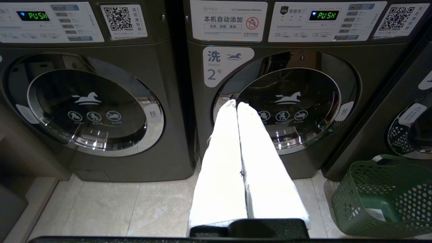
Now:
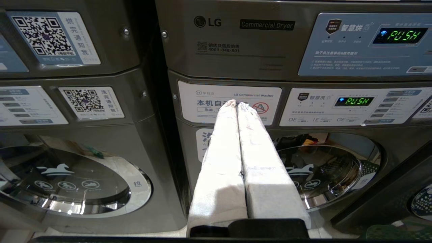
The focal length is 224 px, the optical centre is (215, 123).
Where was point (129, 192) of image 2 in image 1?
[145, 124]
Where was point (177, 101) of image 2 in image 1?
[189, 22]
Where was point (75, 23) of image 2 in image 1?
out of view
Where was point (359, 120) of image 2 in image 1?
[330, 35]
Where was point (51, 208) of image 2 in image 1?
[79, 143]
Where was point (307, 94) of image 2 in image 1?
[287, 8]
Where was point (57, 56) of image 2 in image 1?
out of view
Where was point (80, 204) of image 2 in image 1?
[103, 139]
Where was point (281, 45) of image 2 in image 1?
out of view
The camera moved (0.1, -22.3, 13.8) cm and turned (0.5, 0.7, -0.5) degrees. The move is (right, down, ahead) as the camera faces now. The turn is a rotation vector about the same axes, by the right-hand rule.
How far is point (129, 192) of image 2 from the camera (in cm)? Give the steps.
In image 1: (145, 124)
Lens distortion: small
Corrected for the turn = (145, 124) rotated by (-0.5, -0.7, 0.5) degrees = (142, 125)
Shift in y = 125 - 192 = -67 px
Pixels from centre = 125 - 123 = 2 px
Depth = (focal length · move down - pixels from centre · move ahead) / shift = (224 · (-22.3) - 2 · 13.8) / (-67) = (-4995.2 - 27.6) / (-67) = -5022.8 / (-67) = 75.0 cm
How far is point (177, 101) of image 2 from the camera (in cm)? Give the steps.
In image 1: (189, 22)
Lens distortion: small
Corrected for the turn = (189, 22) rotated by (-0.5, -0.7, 0.5) degrees = (187, 24)
Shift in y = 24 - 101 = -77 px
Pixels from centre = 24 - 123 = -99 px
Depth = (focal length · move down - pixels from centre · move ahead) / shift = (224 · (-22.3) - (-99) · 13.8) / (-77) = (-4995.2 - (-1366.2)) / (-77) = -3629 / (-77) = 47.1 cm
